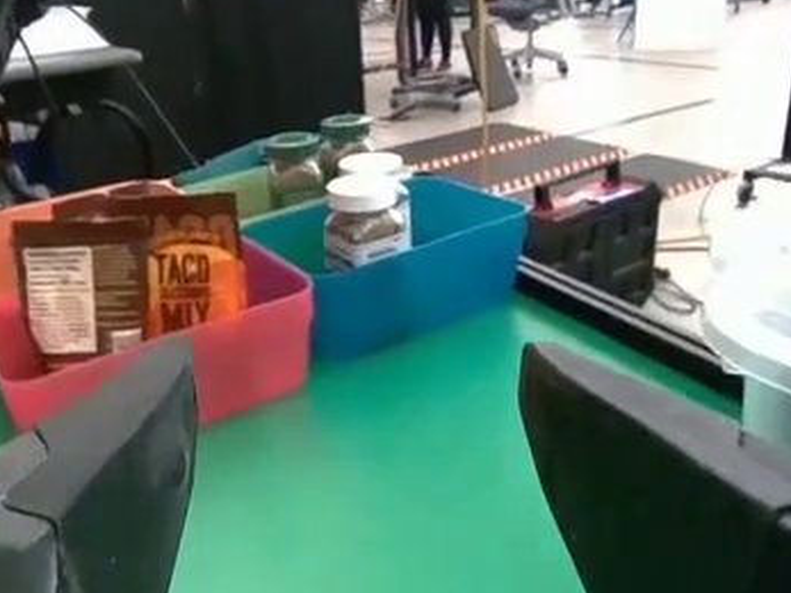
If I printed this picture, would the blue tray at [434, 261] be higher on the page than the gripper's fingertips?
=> yes
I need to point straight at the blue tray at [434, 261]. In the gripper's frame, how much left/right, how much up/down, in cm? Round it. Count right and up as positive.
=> +8, -13
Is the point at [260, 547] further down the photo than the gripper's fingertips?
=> yes
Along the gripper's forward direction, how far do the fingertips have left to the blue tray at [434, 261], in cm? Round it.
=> 36
